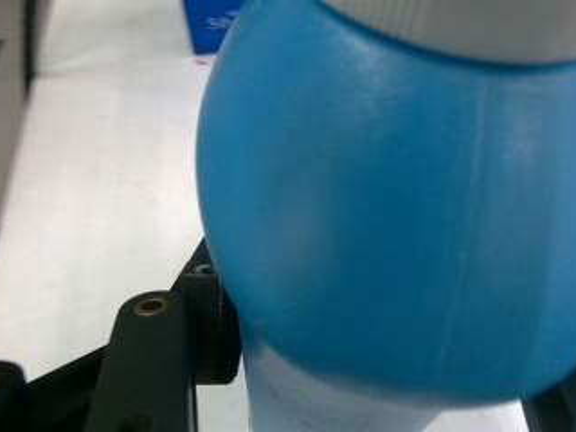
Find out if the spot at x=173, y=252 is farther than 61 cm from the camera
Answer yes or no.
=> no
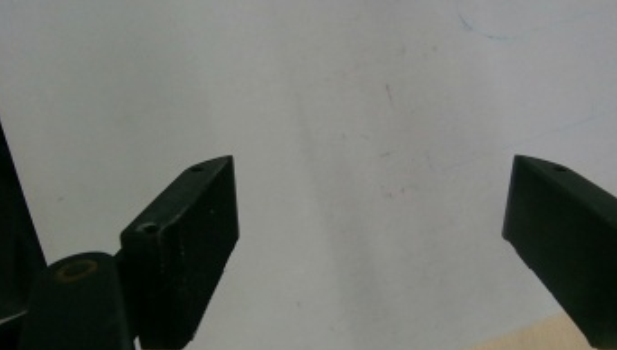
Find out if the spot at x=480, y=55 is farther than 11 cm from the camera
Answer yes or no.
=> yes
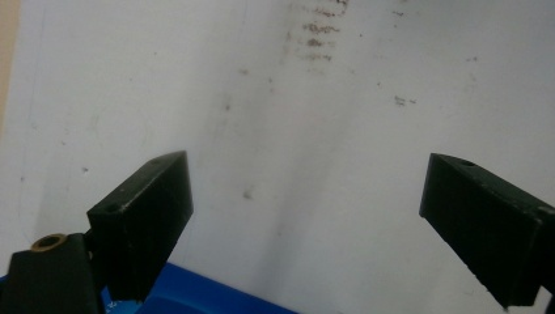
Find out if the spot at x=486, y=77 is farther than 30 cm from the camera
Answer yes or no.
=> no
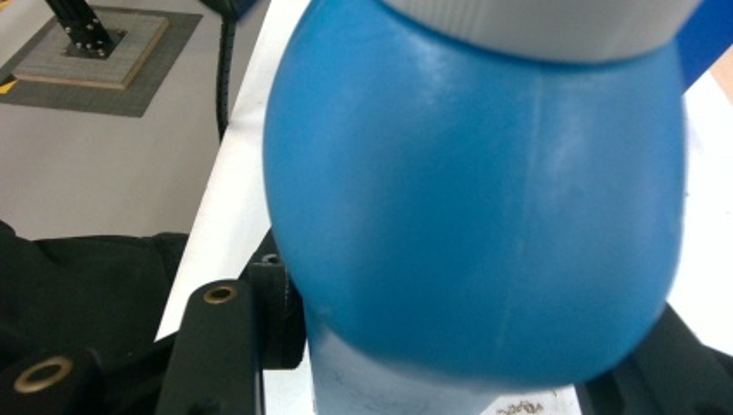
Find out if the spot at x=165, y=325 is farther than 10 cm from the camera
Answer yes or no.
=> yes
